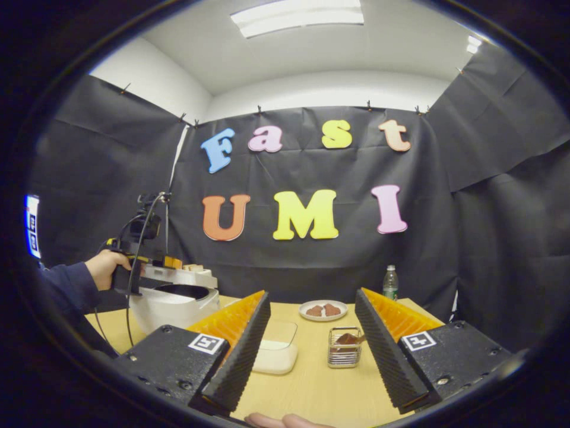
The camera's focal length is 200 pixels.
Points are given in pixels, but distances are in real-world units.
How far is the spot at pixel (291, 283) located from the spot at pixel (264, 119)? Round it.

124 centimetres.

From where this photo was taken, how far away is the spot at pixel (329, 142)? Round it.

109 centimetres.

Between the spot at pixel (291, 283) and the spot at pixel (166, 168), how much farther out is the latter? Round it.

15 centimetres.

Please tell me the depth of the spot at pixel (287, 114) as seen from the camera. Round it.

119 centimetres.

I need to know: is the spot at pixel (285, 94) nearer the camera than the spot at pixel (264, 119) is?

No.

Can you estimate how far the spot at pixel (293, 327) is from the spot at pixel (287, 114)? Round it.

141 centimetres.

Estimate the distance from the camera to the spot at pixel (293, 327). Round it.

57 centimetres.

